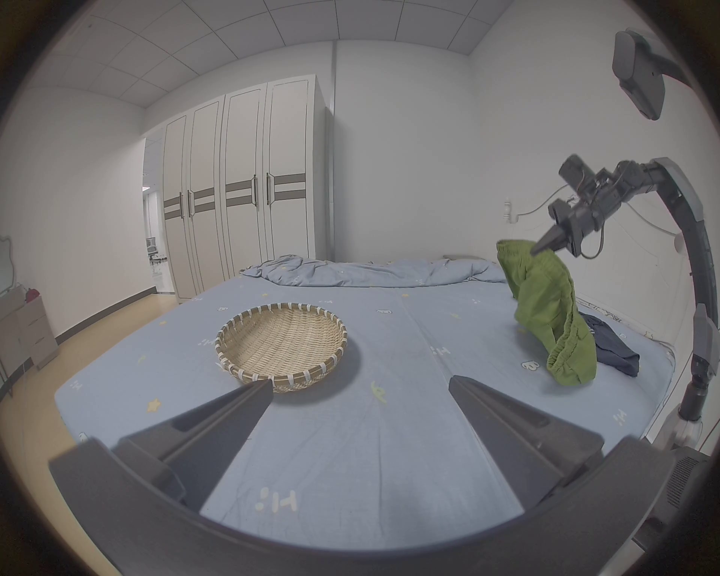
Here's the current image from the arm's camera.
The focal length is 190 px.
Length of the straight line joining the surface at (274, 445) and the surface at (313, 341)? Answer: 27.2 cm.
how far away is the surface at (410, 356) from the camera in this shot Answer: 42.8 cm.
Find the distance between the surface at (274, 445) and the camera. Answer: 22.1 cm.
